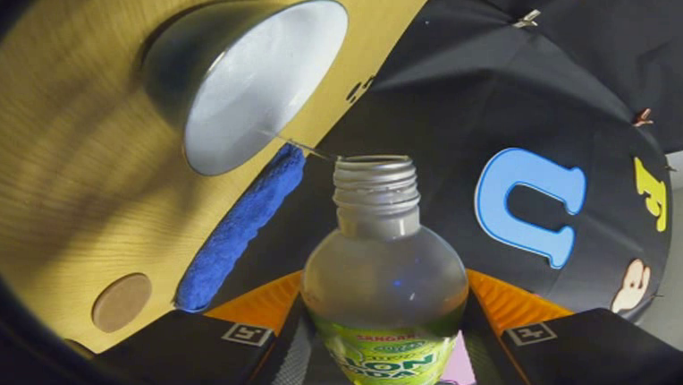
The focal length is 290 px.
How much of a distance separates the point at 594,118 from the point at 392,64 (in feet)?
1.65

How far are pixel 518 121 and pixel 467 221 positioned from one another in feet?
0.91

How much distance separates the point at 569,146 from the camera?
1.546ft

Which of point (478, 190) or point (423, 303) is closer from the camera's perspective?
point (423, 303)

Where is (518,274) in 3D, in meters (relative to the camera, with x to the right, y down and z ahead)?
(0.404, 0.233, 0.549)

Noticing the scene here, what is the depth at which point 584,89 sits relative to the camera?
425 mm

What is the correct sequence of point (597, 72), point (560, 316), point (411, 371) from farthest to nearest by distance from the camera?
point (597, 72) → point (411, 371) → point (560, 316)

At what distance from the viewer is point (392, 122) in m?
0.60

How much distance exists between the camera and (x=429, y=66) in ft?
1.79

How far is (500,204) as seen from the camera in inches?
20.52

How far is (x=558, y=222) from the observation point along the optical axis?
499mm

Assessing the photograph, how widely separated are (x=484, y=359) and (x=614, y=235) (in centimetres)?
73.1

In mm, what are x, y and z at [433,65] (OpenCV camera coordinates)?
(195, -316, 543)

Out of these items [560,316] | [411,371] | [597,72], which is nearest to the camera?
[560,316]

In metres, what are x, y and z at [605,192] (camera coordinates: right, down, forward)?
(0.611, 0.020, 0.452)

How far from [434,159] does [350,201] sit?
1.745 ft

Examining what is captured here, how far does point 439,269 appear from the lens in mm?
94

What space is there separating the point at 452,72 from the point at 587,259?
62.2 cm

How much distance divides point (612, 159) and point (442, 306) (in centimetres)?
69.9

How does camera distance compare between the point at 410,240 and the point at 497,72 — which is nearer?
the point at 410,240

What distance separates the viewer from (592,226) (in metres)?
0.47

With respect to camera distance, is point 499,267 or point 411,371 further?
point 499,267

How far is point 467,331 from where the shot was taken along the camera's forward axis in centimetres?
10.1
